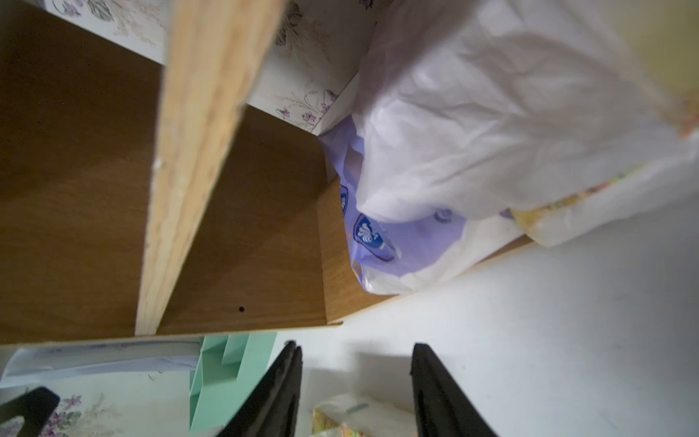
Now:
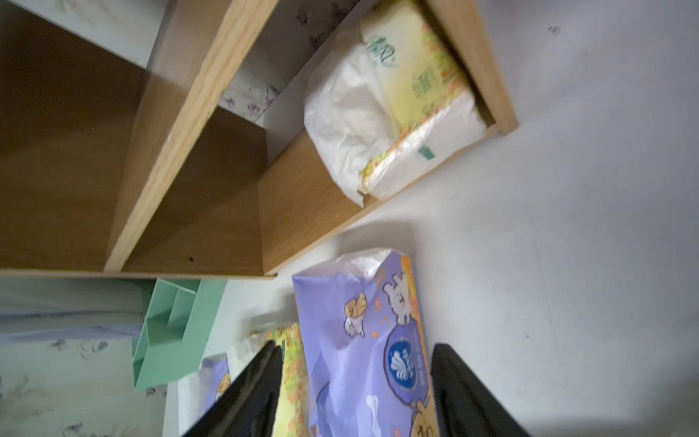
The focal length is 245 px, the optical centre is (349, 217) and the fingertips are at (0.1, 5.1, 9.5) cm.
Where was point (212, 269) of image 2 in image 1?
[266, 320]
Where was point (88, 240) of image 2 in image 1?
[120, 294]
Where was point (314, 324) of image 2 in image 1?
out of view
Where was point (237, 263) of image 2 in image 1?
[296, 310]
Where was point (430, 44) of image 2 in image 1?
out of view
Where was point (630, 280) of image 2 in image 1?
out of view
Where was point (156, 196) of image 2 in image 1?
[169, 262]
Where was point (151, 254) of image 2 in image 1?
[193, 306]
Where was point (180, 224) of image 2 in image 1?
[228, 264]
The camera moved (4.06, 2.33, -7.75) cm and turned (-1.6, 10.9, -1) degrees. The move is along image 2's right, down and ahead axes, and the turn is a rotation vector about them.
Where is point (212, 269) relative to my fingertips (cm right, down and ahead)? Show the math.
Same point in image 1: (266, 320)
Lens distortion: small
With the camera's turn undone = (266, 320) rotated by (1.6, -10.9, 1) degrees = (209, 319)
Disparity in y = 319 - 269 = 50 px
Pixels from centre = 319 - 217 = 102 px
Depth = (focal length * move down - pixels from centre * move ahead) / disparity = (245 * 2.33 - 102 * (-7.75)) / 50 = (570.85 - (-790.5)) / 50 = 1361.35 / 50 = 27.2 cm
Right of the camera ≈ -15.3 cm
Down from the camera ≈ 5.4 cm
From the fingertips = (right, down, depth) - fingertips = (-15.3, 5.4, 27.2) - (0.1, 5.1, 9.5) = (-15.4, 0.3, 17.7) cm
Between the fingers? no
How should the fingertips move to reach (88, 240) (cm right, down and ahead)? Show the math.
Same point in image 1: (120, 294)
Lens distortion: small
With the camera's turn undone = (120, 294) rotated by (1.6, -10.9, 1) degrees = (14, 299)
Disparity in x = 14 - 88 = -74 px
Pixels from centre = 14 - 349 = -335 px
Depth = (focal length * move right - pixels from centre * move ahead) / disparity = (245 * 4.06 - (-335) * (-7.75)) / (-74) = (994.7 - 2596.25) / (-74) = -1601.55 / (-74) = 21.6 cm
Right of the camera ≈ -23.1 cm
Down from the camera ≈ 1.9 cm
From the fingertips = (right, down, depth) - fingertips = (-23.1, 1.9, 21.6) - (0.1, 5.1, 9.5) = (-23.2, -3.2, 12.1) cm
Between the fingers? no
